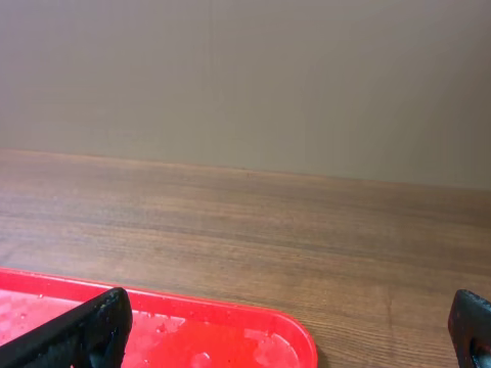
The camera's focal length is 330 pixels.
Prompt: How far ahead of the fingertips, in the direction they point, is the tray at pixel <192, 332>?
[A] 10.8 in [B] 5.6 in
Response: [B] 5.6 in

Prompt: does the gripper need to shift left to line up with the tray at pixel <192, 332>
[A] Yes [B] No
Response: [A] Yes

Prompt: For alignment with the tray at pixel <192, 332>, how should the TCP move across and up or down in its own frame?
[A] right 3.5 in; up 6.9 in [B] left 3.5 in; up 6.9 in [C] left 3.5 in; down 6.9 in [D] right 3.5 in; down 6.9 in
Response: [C] left 3.5 in; down 6.9 in

